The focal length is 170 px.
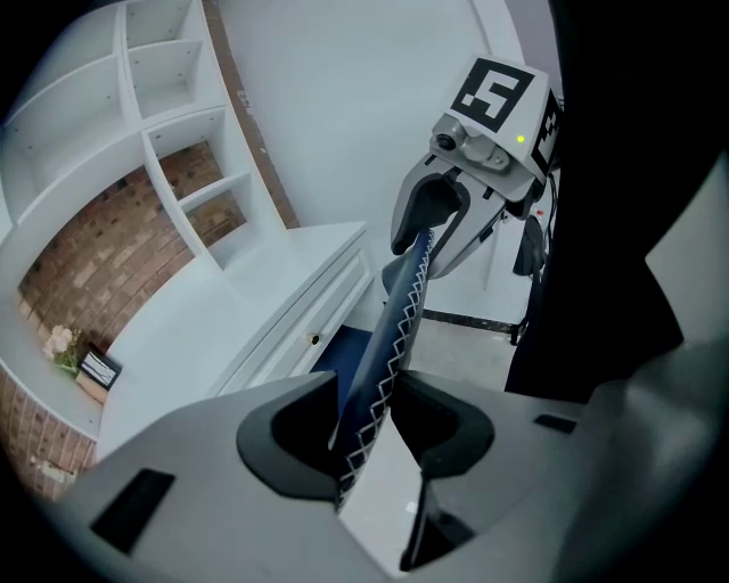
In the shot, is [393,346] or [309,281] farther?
[309,281]

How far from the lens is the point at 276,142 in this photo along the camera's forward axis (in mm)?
680

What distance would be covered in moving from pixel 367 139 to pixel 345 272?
0.55 m

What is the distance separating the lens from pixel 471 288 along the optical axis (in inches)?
30.14

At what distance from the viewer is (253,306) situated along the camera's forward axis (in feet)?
0.94

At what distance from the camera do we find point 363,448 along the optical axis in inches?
3.03

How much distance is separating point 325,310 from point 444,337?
2.695ft

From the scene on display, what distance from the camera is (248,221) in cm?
66.5

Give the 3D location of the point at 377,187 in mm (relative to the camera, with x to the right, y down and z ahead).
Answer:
(67, -438, 664)

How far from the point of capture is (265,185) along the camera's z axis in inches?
31.02

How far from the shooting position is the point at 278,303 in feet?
0.90

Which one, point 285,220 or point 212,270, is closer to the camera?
point 212,270

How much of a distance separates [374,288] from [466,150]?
514 millimetres

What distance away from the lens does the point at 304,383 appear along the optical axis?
84mm

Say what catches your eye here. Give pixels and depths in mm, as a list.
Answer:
- white desk (286, 309): 278 mm

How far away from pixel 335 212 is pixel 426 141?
547mm

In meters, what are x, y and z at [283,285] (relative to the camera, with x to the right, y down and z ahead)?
(-0.152, -0.009, 0.314)

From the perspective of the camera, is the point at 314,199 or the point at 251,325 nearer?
the point at 251,325
